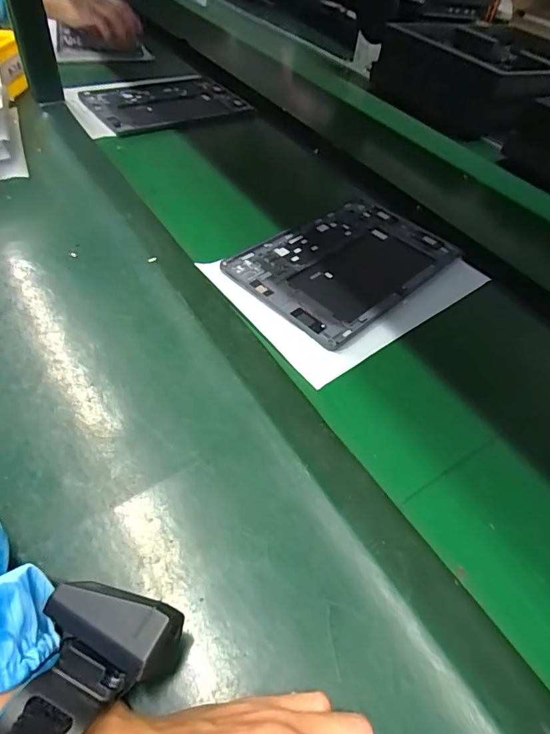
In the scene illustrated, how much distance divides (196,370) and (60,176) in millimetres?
404

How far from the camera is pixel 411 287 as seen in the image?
50.2 cm

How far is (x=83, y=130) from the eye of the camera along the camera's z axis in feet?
2.27

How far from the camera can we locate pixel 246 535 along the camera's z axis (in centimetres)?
30.6

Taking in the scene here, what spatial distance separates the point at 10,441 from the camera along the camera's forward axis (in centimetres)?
34.1

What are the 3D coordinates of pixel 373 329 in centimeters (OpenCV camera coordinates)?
(9.9, -3.8, 45.0)

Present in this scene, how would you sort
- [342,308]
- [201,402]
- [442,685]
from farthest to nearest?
1. [342,308]
2. [201,402]
3. [442,685]

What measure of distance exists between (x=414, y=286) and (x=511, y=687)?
369 millimetres

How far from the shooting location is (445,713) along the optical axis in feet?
0.82

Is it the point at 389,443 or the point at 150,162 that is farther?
the point at 150,162

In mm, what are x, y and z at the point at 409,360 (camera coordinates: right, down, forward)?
(132, -6, 438)

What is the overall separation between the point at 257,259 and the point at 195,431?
0.24 metres

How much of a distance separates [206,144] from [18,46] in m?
0.31

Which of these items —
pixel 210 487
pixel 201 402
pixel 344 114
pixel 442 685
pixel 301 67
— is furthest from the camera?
pixel 301 67

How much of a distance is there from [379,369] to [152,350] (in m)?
0.21

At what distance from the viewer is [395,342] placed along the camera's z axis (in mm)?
448

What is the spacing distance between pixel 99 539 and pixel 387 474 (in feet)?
0.70

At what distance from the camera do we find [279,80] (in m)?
1.06

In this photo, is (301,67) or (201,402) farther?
(301,67)

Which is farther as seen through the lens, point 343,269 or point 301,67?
point 301,67

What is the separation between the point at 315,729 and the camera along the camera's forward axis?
0.21 metres

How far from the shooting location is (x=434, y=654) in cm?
26.6

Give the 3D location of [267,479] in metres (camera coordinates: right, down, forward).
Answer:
(-0.006, 0.084, 0.332)
